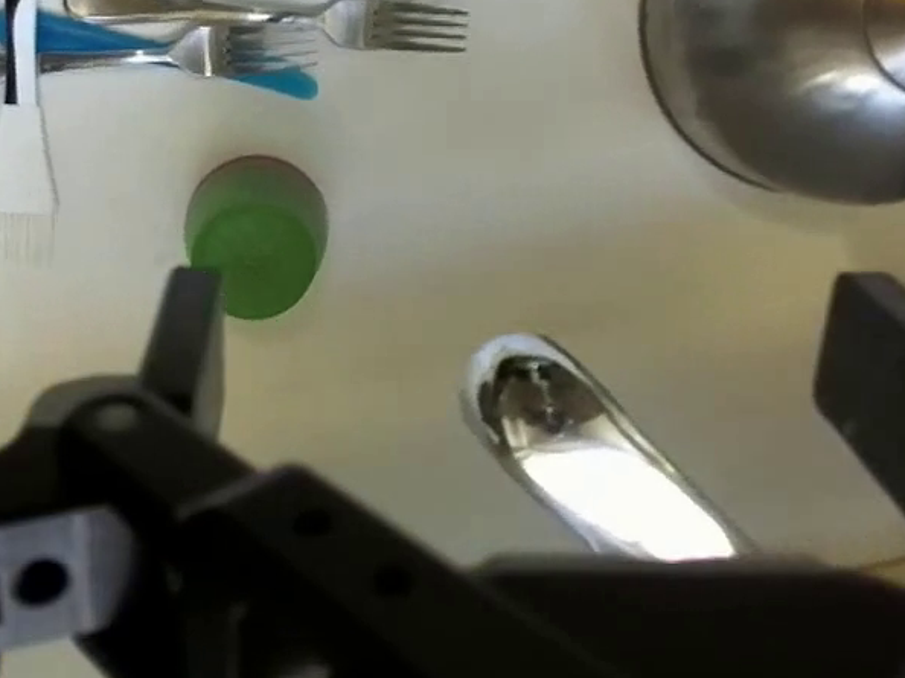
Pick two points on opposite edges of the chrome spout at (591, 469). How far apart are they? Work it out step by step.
True span ≈ 2.6 cm
Edges: (549, 509), (636, 428)
Span in pixels = √((636 - 549)² + (509 - 428)²) = 119 px
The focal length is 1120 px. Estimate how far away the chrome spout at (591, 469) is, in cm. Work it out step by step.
Distance from the camera = focal length · true span / span in pixels = 1120 · 2.6 / 119 = 24.5 cm
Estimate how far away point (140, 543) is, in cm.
10.3
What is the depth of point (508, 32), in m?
0.599
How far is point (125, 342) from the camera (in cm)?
62.2
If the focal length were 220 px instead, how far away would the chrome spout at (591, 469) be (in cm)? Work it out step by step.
Distance from the camera = focal length · true span / span in pixels = 220 · 2.6 / 119 = 4.8 cm
